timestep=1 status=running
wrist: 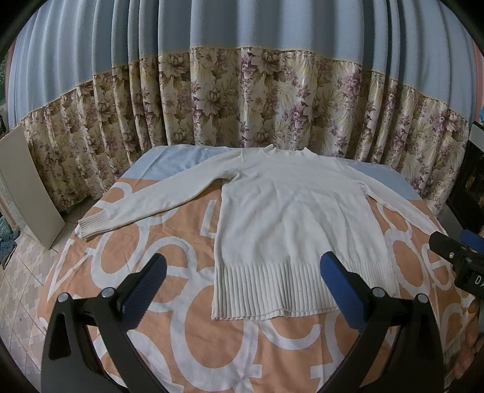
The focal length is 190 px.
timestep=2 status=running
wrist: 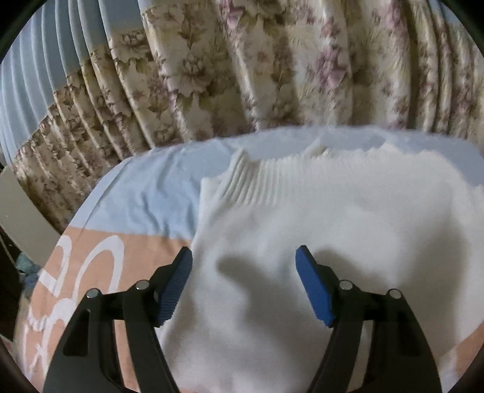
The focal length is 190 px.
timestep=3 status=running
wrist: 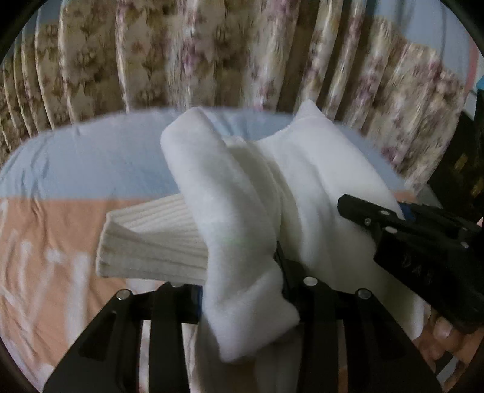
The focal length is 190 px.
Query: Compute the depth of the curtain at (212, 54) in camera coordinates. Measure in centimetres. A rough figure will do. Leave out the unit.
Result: 38
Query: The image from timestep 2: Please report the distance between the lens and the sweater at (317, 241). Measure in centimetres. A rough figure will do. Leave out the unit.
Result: 15
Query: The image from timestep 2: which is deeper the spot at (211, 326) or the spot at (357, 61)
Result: spot at (357, 61)
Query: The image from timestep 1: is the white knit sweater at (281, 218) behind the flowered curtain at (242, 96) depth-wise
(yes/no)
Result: No.
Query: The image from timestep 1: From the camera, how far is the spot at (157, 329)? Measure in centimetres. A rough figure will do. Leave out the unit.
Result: 19
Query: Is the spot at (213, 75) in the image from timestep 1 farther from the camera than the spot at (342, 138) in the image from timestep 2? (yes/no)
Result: Yes.
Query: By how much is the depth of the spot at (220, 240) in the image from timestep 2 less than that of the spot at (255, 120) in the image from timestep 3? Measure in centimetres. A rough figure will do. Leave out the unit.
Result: 18
